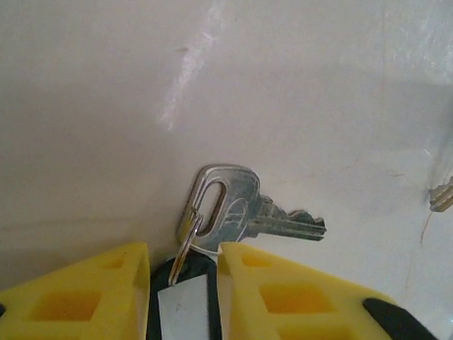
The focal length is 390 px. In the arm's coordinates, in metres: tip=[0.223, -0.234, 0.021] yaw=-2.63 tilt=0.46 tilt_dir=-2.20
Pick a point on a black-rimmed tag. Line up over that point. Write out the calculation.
Black-rimmed tag: at (198, 265)
Going straight down, the gripper lands at: (173, 247)
Offset right in the image ≈ 0.007 m
Offset up in the image ≈ -0.008 m
Image right, in the arm's axes = (cos(yaw), sin(yaw)) = (cos(-2.63), sin(-2.63)) = (-0.872, -0.490)
Image up, in the arm's axes = (-sin(yaw), cos(yaw)) = (0.490, -0.872)
Move = offset right · image right + offset up · image up = 0.007 · (-0.872, -0.490) + (-0.008) · (0.490, -0.872) = (-0.010, 0.004) m
New position = tip + move = (0.223, -0.234) + (-0.010, 0.004) = (0.213, -0.230) m
Distance to move = √((-0.010)² + 0.004²) = 0.011 m
Lined up already (within 0.02 m)? 0.011 < 0.02, so yes
